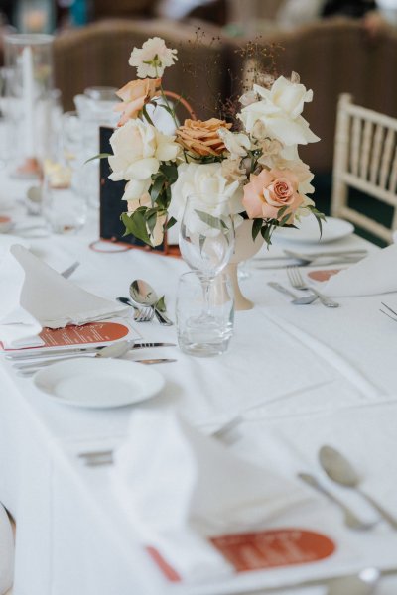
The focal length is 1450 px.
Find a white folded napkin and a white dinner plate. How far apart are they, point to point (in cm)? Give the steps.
White folded napkin: at (193, 493), depth ≈ 150.7 cm
White dinner plate: at (98, 382), depth ≈ 184.8 cm
Offset in the image plane ≈ 15.4 cm
Depth offset = 184.8 - 150.7 = 34.1 cm
Distance = √(offset in the image plane² + depth offset²) = √(15.4² + 34.1²) = 37.4 cm
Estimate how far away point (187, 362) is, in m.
1.949
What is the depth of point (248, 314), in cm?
216.3
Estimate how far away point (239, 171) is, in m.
2.020
